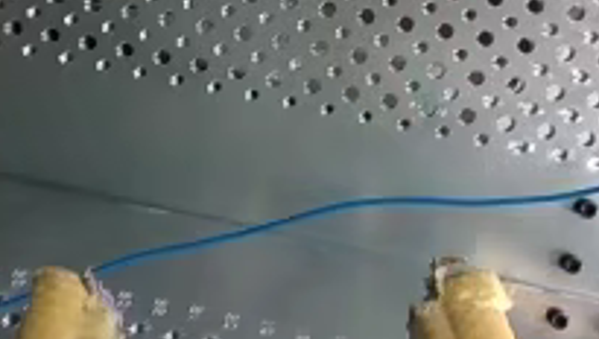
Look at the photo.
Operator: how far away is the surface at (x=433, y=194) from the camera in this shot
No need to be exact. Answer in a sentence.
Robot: In this image, the depth of the surface at (x=433, y=194) is roughly 460 millimetres.
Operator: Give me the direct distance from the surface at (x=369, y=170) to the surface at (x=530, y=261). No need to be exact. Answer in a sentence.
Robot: The Euclidean distance from the surface at (x=369, y=170) to the surface at (x=530, y=261) measures 96 millimetres.
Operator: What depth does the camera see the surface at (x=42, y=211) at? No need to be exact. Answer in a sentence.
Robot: The surface at (x=42, y=211) sits 470 millimetres from the camera.
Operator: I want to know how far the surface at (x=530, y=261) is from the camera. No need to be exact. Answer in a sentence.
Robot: Measured from the camera, the surface at (x=530, y=261) is 463 millimetres away.
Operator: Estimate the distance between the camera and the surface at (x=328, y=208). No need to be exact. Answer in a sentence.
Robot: The camera sees the surface at (x=328, y=208) at a depth of 456 millimetres.
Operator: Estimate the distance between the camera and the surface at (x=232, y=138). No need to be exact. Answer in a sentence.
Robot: The surface at (x=232, y=138) has a depth from the camera of 459 millimetres.
